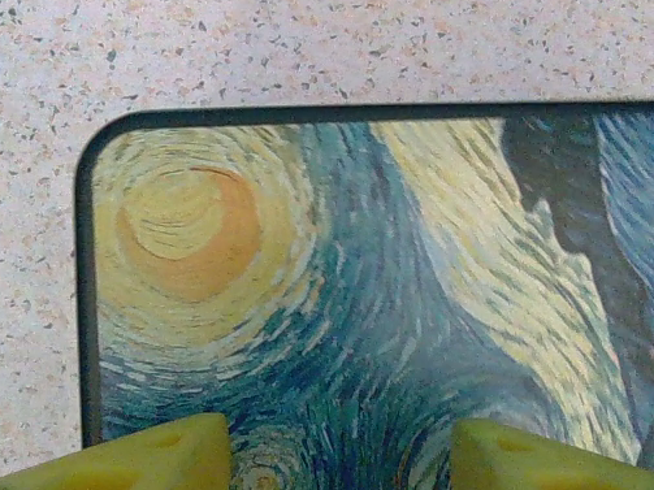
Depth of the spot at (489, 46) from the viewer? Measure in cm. I'd estimate 19.4 cm.
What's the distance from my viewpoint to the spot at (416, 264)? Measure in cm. Its depth is about 10.0 cm.
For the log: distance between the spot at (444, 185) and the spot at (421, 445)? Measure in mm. The distance is about 51 mm.
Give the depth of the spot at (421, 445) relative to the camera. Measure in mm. 97 mm.
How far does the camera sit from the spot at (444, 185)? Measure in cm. That's 10.2 cm.
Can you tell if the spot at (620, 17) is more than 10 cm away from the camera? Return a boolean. true
